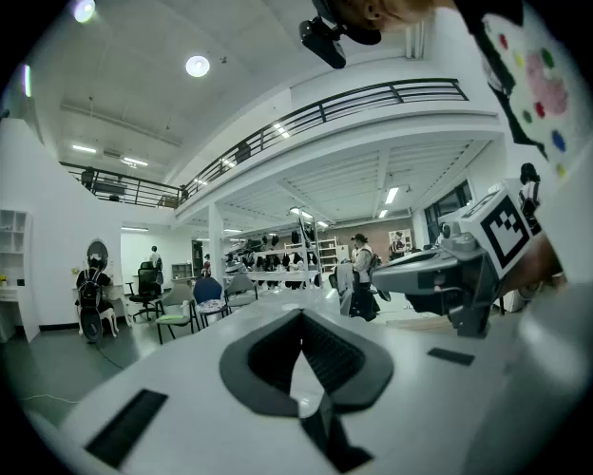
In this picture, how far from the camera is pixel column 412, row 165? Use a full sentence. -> From the viewpoint of this photo, pixel column 412, row 165 is 2187 millimeters away.
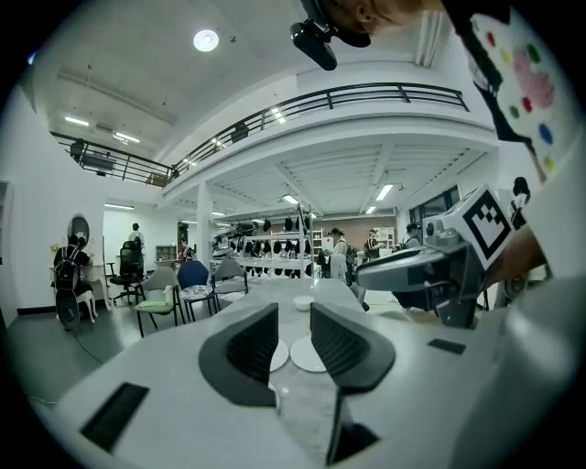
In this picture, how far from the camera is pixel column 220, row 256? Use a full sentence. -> From the viewpoint of this photo, pixel column 220, row 256 is 2343 millimeters away.
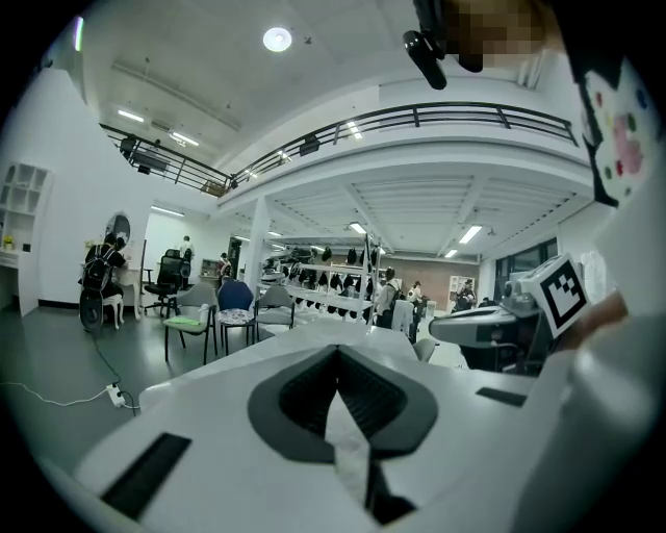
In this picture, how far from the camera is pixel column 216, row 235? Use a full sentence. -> From the viewpoint of this photo, pixel column 216, row 235 is 4162 millimeters away.
